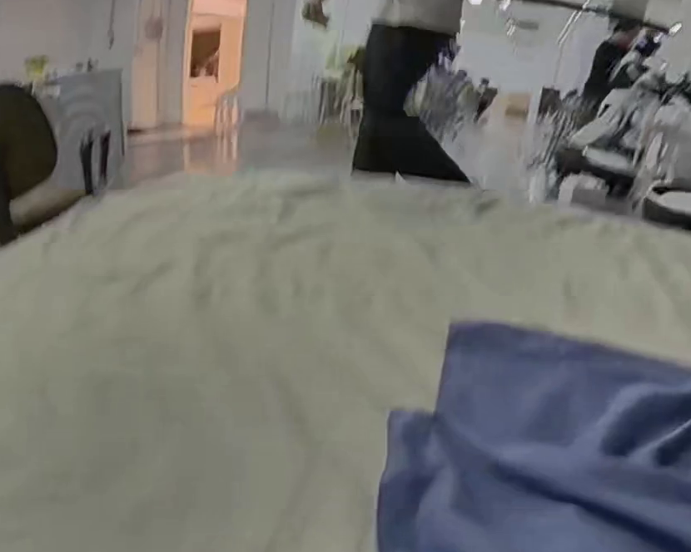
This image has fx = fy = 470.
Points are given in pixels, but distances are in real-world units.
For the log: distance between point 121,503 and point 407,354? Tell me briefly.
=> Point 121,503 and point 407,354 sit about 22.8 centimetres from each other.
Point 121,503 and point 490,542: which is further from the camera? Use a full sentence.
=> From the camera's viewpoint, the farther of point 121,503 and point 490,542 is point 121,503.
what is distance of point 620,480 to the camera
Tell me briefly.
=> Point 620,480 has a depth from the camera of 19.5 centimetres.
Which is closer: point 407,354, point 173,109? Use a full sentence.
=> Between point 173,109 and point 407,354, the nearer to the camera turns out to be point 407,354.
